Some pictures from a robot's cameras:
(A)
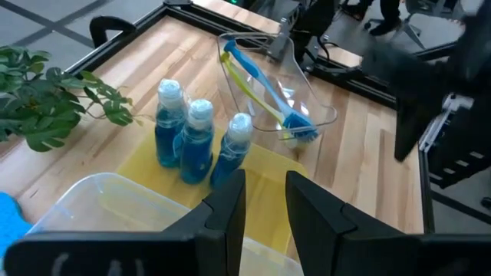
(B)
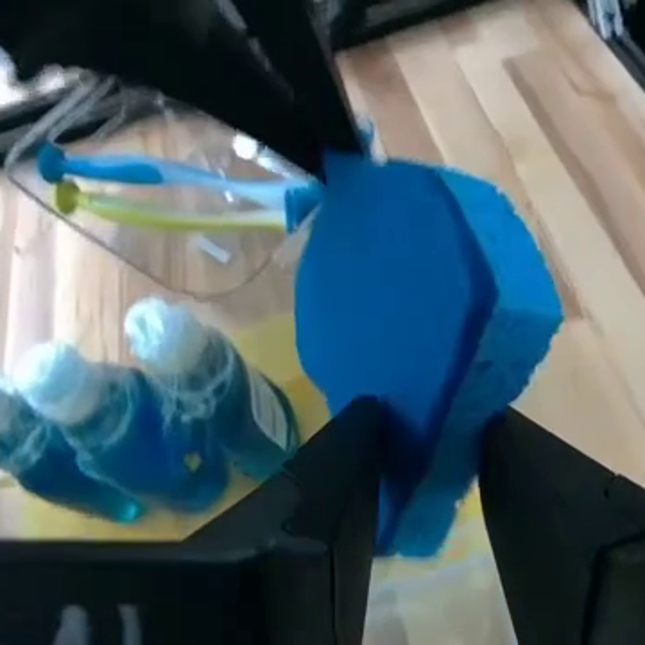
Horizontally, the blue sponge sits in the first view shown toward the left.
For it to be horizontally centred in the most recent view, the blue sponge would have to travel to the left.
